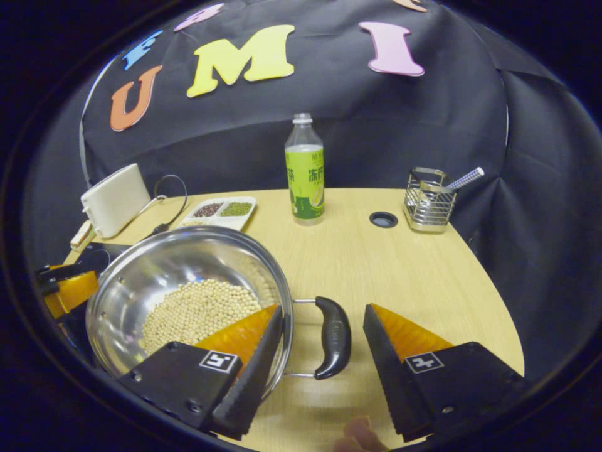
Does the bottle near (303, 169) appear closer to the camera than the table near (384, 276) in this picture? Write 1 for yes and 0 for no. 0
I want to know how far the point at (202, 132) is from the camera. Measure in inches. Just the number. 20.9
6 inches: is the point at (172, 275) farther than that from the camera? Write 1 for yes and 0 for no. 1
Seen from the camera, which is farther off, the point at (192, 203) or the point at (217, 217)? point at (192, 203)
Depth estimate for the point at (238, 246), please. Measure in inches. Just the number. 8.8
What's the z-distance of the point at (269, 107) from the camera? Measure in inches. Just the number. 19.2
